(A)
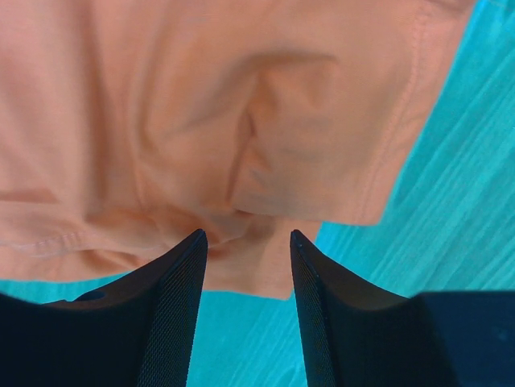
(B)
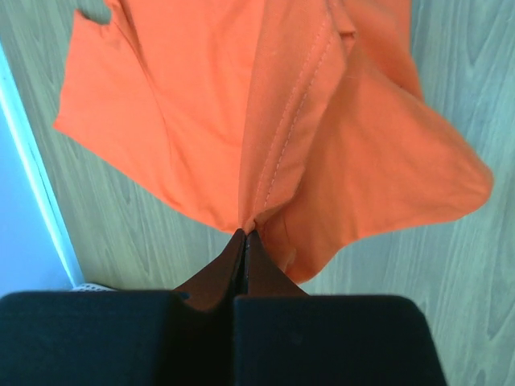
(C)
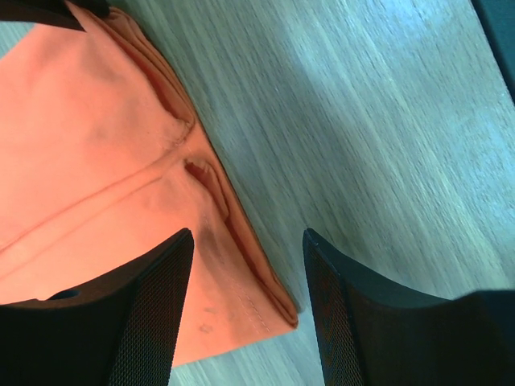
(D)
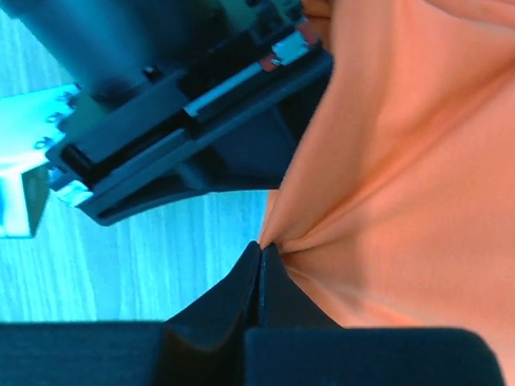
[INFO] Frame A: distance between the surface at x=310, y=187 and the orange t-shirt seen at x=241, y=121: 4 centimeters
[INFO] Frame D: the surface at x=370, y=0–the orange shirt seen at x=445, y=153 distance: 7 centimeters
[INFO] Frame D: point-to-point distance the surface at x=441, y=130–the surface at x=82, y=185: 14 centimeters
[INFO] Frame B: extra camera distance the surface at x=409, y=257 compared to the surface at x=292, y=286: 25 centimeters
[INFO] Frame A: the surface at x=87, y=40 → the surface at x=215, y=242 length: 11 centimeters
